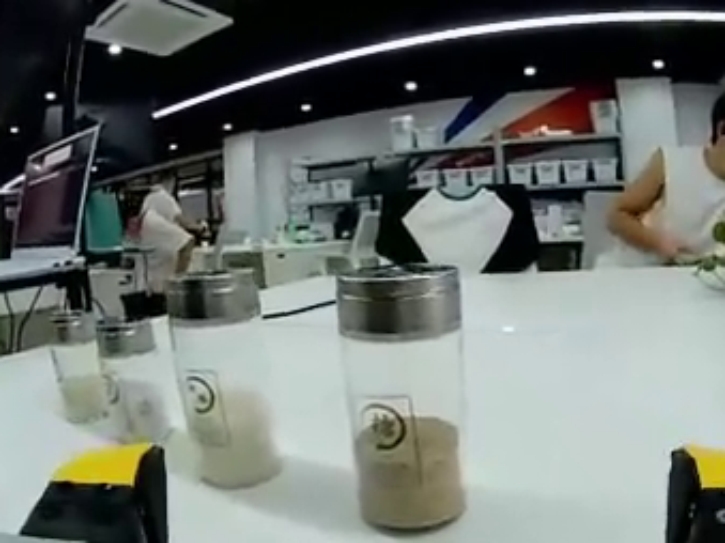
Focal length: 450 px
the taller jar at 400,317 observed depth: 0.17 m.
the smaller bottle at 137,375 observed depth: 0.26 m.
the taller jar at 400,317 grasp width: 0.05 m.
